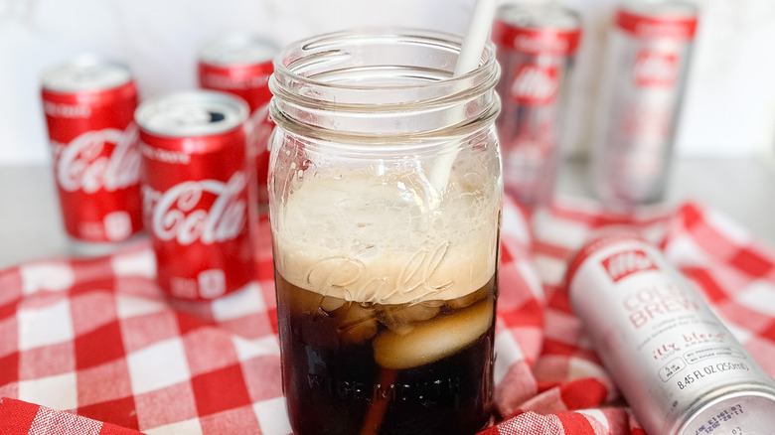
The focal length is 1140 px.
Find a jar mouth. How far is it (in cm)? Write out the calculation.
Pixel: (378, 68)
Edge pixels: (274, 68), (495, 66)
Apparent size = sqrt((495 - 274)^2 + (68 - 66)^2) = 221 px
Physical size: about 9.0 cm
Depth = focal length * physical size / apparent size = 1140 * 9.0 / 221 = 46.4 cm
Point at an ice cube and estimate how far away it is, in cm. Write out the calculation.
Pixel: (432, 338)
Edge pixels: (375, 360), (492, 316)
Apparent size = sqrt((492 - 375)^2 + (360 - 316)^2) = 125 px
Physical size: about 4.8 cm
Depth = focal length * physical size / apparent size = 1140 * 4.8 / 125 = 43.8 cm
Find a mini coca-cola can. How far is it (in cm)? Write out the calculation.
Pixel: (197, 192)
Edge pixels: (189, 92), (207, 297)
Apparent size = sqrt((207 - 189)^2 + (297 - 92)^2) = 206 px
Physical size: about 9.9 cm
Depth = focal length * physical size / apparent size = 1140 * 9.9 / 206 = 54.8 cm
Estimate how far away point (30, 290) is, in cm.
56.9
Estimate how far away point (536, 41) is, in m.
0.62
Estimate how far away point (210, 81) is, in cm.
61.5
